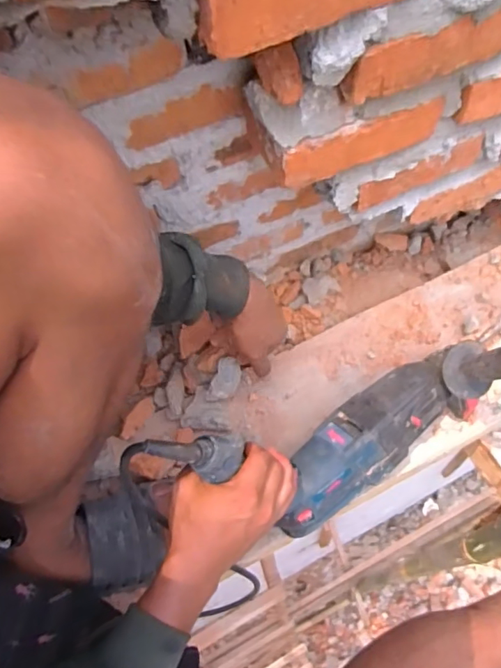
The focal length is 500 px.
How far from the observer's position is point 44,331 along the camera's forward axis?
28.3cm

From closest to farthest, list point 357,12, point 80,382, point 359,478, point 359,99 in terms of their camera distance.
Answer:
point 80,382 → point 357,12 → point 359,99 → point 359,478

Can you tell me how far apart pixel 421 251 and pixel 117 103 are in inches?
20.09

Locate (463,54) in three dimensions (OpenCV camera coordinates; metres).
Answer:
(0.185, -0.225, 0.461)

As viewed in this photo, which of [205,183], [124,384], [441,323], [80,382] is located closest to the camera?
[80,382]

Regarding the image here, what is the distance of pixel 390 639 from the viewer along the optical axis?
46.0cm

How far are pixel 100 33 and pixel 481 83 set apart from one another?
33.2 cm

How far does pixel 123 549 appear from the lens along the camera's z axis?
50.8 centimetres

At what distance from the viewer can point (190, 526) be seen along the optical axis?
16.72 inches

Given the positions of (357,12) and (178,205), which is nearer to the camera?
(357,12)

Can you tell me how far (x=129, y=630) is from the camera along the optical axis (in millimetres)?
385

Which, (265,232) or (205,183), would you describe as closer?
(205,183)

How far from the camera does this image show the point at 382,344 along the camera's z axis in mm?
684

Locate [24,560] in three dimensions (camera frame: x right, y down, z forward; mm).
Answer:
(-203, 213, 456)

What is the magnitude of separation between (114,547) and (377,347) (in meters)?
0.41

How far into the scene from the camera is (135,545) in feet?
1.68

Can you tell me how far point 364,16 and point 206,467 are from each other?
35.4 centimetres

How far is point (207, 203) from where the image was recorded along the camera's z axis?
24.13 inches

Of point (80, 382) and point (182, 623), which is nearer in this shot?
point (80, 382)

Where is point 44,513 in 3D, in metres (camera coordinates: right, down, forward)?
(-0.169, 0.156, 0.424)

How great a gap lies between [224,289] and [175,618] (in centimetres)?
30.7

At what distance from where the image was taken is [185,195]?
592 millimetres

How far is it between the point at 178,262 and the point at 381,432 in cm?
26.5
